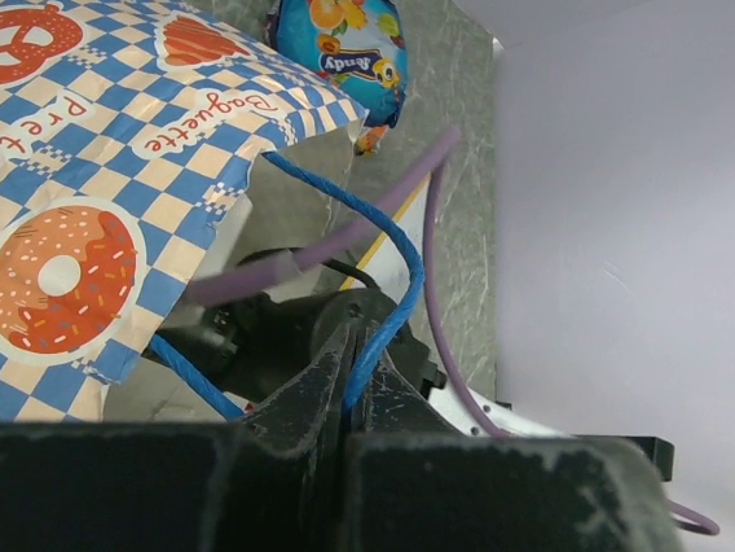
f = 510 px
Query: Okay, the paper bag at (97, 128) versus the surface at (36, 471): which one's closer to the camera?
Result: The surface at (36, 471).
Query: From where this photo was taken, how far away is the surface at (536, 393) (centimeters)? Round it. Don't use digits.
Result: Ninety-four centimetres.
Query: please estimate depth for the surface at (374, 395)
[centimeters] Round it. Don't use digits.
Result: Nine centimetres.
